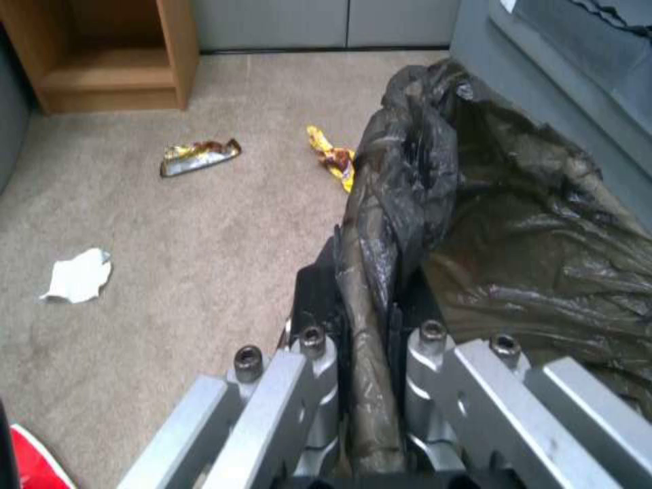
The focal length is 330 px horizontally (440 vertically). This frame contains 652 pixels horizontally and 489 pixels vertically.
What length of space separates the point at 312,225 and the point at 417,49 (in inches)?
34.56

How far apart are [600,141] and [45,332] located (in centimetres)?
108.4

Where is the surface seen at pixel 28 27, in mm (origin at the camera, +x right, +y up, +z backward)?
(-787, 445, -874)

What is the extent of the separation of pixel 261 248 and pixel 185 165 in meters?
0.290

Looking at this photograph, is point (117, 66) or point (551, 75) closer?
point (551, 75)

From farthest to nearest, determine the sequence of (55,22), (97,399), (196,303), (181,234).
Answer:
1. (55,22)
2. (181,234)
3. (196,303)
4. (97,399)

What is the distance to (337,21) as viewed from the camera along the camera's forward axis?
121.7cm

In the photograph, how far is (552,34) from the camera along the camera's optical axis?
74.4cm

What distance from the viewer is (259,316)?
623mm

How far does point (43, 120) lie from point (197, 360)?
2.641ft

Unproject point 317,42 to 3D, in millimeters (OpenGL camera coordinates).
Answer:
(-29, 588, -1249)

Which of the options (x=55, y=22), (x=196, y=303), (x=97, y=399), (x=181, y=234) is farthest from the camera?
(x=55, y=22)

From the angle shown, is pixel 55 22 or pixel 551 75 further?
pixel 55 22

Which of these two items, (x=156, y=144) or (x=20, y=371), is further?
(x=156, y=144)

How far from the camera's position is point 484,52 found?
3.454 ft

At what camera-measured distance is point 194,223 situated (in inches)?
29.42

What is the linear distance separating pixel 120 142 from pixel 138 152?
0.067 m

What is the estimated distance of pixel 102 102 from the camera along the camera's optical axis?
96.7 cm

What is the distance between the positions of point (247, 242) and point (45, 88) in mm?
725

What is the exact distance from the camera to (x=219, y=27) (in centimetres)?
117.5

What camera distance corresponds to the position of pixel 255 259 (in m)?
0.697

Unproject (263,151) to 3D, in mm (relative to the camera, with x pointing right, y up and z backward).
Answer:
(-169, 201, -906)

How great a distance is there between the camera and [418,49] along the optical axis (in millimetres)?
1310
